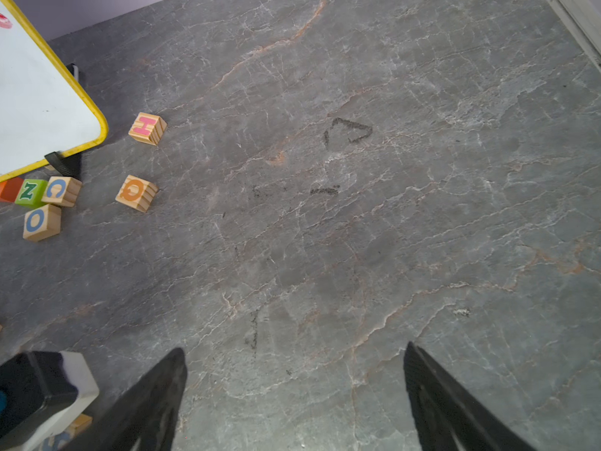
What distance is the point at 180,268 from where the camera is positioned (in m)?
0.244

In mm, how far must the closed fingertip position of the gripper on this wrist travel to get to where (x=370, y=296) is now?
131

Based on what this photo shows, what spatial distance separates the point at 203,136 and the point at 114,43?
0.767ft

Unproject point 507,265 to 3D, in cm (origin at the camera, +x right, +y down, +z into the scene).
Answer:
(16.4, 2.9, 20.5)

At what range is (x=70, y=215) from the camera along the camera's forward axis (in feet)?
0.920

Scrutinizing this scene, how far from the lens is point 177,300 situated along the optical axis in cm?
23.5

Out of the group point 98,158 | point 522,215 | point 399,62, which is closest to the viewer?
point 522,215

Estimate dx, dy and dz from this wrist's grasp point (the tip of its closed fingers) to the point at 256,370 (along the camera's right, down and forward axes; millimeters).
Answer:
(-35, 62, 113)

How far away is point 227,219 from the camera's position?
0.252 m

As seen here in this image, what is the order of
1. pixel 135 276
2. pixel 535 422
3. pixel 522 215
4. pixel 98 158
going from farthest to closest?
pixel 98 158 → pixel 135 276 → pixel 522 215 → pixel 535 422

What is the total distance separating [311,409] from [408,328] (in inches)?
3.72

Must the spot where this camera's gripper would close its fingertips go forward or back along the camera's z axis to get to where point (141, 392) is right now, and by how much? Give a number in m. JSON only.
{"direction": "back", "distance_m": 0.025}

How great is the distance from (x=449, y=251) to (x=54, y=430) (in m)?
0.320

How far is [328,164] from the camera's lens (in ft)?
0.830

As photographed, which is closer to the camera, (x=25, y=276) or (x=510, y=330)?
(x=510, y=330)

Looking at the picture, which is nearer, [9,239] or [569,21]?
[569,21]

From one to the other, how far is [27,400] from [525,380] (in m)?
0.328

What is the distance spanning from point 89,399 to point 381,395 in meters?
0.218

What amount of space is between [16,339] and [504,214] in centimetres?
47.0

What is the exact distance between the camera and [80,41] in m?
0.370

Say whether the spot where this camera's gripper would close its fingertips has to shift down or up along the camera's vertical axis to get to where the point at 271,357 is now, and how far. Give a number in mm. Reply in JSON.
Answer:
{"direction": "down", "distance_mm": 53}

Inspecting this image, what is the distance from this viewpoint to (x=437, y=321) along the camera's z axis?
20.1cm

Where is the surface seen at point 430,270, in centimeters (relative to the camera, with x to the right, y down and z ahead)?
(10.7, 3.4, 21.2)

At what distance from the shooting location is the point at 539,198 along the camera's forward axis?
0.709 feet

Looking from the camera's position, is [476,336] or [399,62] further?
[399,62]

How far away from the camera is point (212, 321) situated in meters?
0.225

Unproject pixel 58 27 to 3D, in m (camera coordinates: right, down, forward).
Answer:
(-0.374, -0.285, 0.372)
